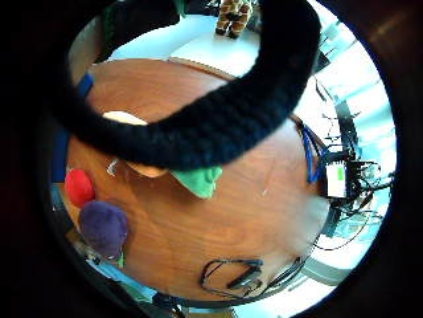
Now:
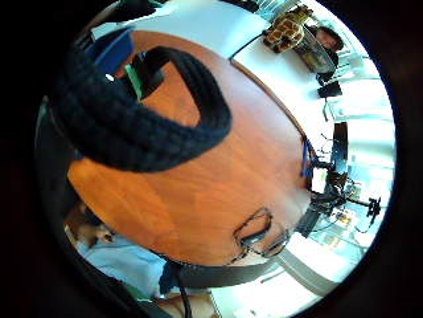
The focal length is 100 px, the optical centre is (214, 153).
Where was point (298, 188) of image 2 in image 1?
[309, 200]
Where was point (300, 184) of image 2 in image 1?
[311, 194]
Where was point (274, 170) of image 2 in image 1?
[256, 185]
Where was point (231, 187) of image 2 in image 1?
[181, 220]
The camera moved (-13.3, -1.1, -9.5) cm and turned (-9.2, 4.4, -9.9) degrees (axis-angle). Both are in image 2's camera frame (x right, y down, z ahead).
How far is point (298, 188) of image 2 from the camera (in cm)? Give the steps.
Match in image 1: (309, 200)
Lens distortion: too large to triangulate
Depth: about 33.5 cm
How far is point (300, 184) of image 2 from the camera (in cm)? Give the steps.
Match in image 1: (311, 194)
Lens distortion: too large to triangulate
Depth: about 33.6 cm
